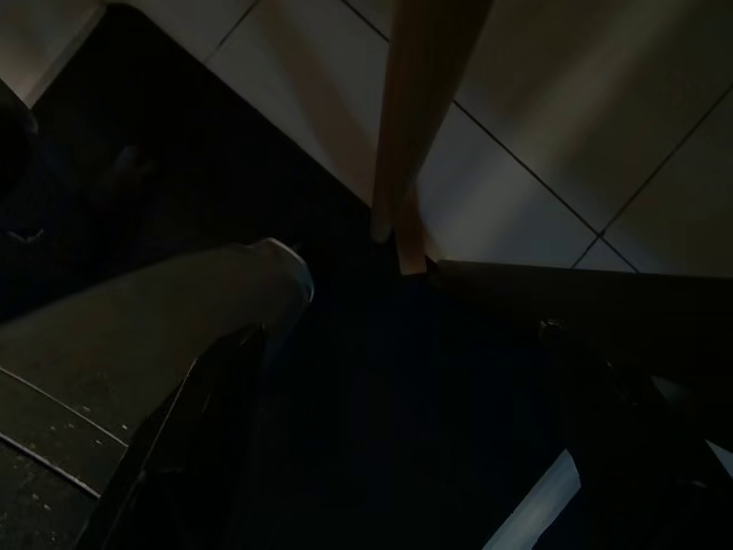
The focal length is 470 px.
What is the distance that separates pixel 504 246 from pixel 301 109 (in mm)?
353

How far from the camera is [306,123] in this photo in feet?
2.141

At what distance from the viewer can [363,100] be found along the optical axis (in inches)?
25.74

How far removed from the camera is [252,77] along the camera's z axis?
65.0cm

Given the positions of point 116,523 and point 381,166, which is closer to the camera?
point 116,523

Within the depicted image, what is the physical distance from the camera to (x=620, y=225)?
686 millimetres

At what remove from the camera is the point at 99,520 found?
6.5cm

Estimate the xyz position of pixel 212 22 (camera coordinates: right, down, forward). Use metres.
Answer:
(-0.214, -0.352, 0.646)

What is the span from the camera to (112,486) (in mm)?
70

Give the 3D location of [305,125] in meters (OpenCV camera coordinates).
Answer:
(-0.084, -0.208, 0.653)

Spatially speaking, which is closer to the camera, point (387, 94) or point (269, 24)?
point (387, 94)

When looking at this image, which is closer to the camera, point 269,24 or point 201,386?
point 201,386

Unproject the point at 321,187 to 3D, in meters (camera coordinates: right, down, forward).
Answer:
(-0.061, -0.120, 0.656)

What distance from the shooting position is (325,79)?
0.651 meters

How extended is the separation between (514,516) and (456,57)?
2.207ft

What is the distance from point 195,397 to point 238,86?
652mm

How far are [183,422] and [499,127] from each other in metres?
0.677

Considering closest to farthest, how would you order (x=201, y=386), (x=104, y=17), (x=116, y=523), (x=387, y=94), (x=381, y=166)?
(x=116, y=523) < (x=201, y=386) < (x=387, y=94) < (x=381, y=166) < (x=104, y=17)

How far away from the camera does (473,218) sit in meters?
0.675

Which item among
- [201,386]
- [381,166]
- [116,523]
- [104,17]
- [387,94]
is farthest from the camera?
[104,17]

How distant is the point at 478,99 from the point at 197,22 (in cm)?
41.3

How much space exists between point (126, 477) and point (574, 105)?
0.754 metres

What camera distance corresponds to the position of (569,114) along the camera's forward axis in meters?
0.678
